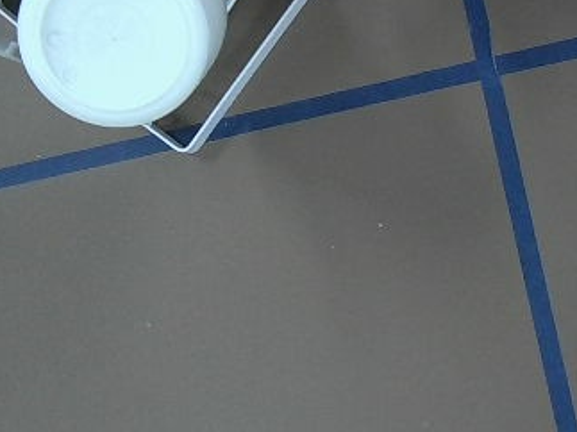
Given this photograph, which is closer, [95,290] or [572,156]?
[572,156]

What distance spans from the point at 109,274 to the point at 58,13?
199 mm

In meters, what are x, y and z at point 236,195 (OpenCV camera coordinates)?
(-0.026, -0.010, 0.419)

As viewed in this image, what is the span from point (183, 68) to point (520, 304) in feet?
0.71

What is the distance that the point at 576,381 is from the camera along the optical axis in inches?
15.45

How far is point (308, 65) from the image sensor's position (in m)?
0.41

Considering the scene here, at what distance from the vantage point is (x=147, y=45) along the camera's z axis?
0.26 metres

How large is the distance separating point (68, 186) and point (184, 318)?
0.295ft

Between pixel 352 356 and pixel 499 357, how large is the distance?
71 millimetres

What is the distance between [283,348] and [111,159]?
129mm

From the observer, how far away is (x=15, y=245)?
44.1cm

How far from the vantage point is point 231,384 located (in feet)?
1.39

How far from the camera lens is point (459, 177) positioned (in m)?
0.40

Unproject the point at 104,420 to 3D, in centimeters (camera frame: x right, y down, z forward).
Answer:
(-9.2, 10.3, 43.6)

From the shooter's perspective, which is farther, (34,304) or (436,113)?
(34,304)

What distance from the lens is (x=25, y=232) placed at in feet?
1.44

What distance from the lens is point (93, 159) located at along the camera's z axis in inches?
17.01

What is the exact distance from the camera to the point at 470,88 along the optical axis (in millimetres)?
397

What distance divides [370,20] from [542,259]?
5.66 inches

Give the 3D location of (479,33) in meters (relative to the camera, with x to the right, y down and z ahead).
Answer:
(0.093, -0.089, 0.395)
